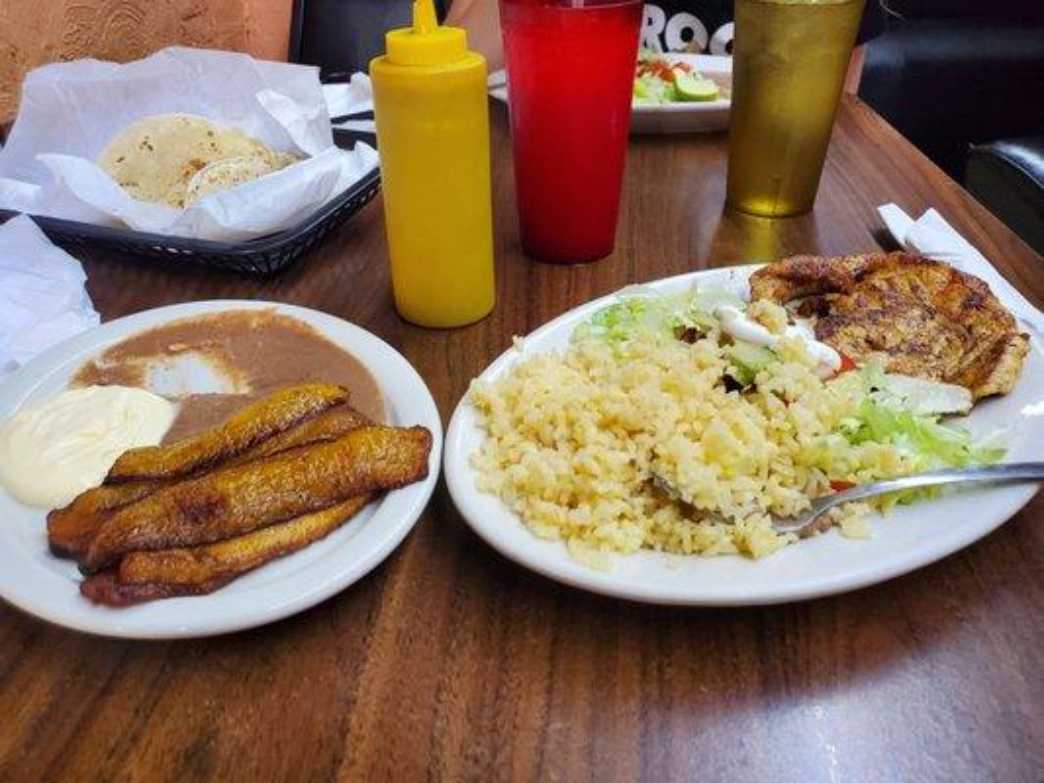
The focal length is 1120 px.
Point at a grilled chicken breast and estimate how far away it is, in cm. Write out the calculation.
Position in the image: (903, 316)
Opposite edges: (760, 269), (1025, 355)
Apparent size = √((1025 − 760)² + (355 − 269)²) = 279 px
Physical size ≈ 14.3 cm
Depth = focal length × physical size / apparent size = 1120 × 14.3 / 279 = 57.4 cm
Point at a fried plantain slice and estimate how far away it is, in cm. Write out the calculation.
Position in the image: (265, 494)
Opposite edges: (89, 549), (429, 443)
Apparent size = √((429 − 89)² + (549 − 443)²) = 356 px
Physical size ≈ 14.6 cm
Depth = focal length × physical size / apparent size = 1120 × 14.6 / 356 = 45.9 cm
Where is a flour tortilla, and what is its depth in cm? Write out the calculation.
Position in the image: (185, 157)
Opposite edges: (98, 159), (292, 157)
Apparent size = √((292 − 98)² + (159 − 157)²) = 194 px
Physical size ≈ 12.7 cm
Depth = focal length × physical size / apparent size = 1120 × 12.7 / 194 = 73.3 cm
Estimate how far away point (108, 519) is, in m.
0.453
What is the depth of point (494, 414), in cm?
50.9
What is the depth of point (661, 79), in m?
0.887
